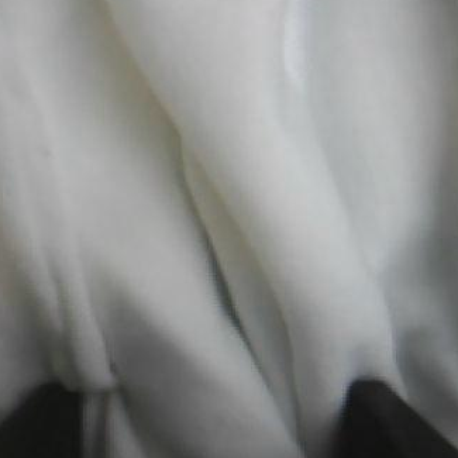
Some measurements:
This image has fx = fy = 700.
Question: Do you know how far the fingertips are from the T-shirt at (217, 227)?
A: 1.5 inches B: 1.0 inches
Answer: A

